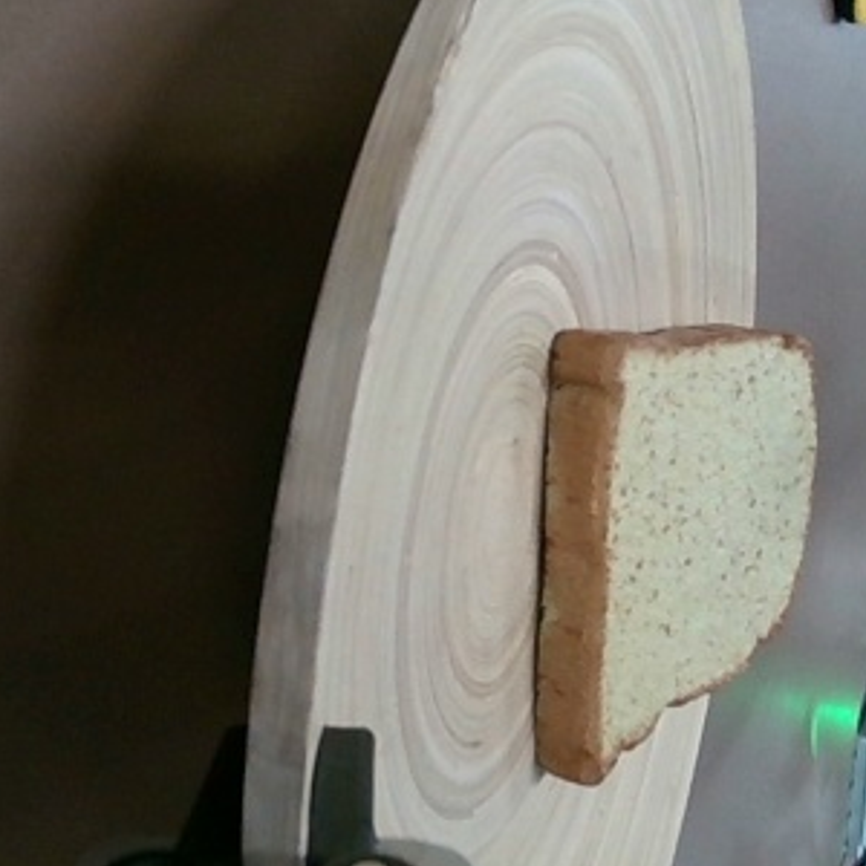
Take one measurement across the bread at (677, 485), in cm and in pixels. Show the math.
Physical span ≈ 10.6 cm
Opposite edges: (668, 709), (685, 326)
Span in the image = √((685 - 668)² + (709 - 326)²) = 383 px
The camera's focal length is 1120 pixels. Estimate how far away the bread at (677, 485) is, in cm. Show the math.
Depth = focal length × physical span / span in the image = 1120 × 10.6 / 383 = 31.0 cm
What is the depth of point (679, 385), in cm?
28.4
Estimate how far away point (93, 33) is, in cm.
15.7
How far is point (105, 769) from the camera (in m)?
0.180
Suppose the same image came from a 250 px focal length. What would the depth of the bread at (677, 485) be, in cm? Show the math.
Depth = focal length × physical span / span in the image = 250 × 10.6 / 383 = 6.9 cm
